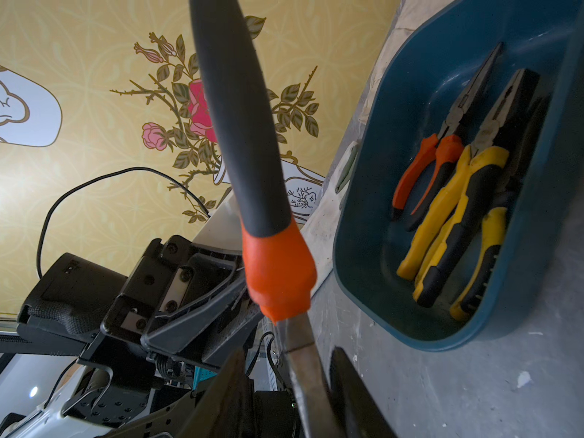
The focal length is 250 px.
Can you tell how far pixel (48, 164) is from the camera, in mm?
430 mm
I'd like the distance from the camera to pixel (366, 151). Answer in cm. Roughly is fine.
27 cm
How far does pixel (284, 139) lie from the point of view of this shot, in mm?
493 mm
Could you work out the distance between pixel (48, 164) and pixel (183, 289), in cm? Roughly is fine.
49 cm
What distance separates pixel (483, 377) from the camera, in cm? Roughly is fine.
18 cm
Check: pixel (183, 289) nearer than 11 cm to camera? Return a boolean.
false
